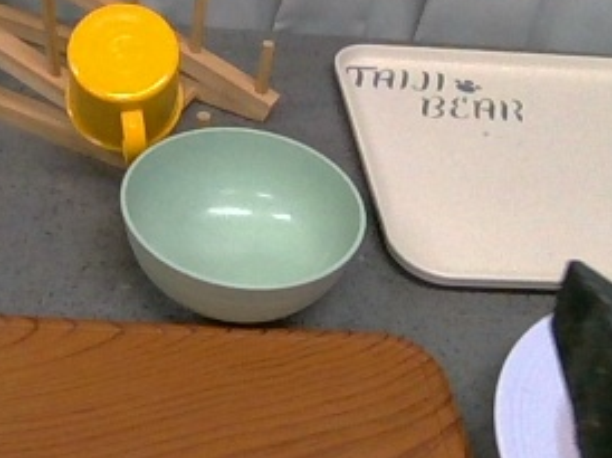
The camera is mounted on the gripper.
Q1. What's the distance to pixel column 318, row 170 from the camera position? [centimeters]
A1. 54.6

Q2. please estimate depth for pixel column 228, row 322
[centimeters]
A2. 50.8

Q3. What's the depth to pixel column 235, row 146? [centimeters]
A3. 55.3

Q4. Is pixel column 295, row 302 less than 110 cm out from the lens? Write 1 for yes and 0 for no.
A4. 1

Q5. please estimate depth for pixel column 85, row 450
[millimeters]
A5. 418

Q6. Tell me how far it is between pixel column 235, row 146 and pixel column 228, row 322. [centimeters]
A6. 11.3

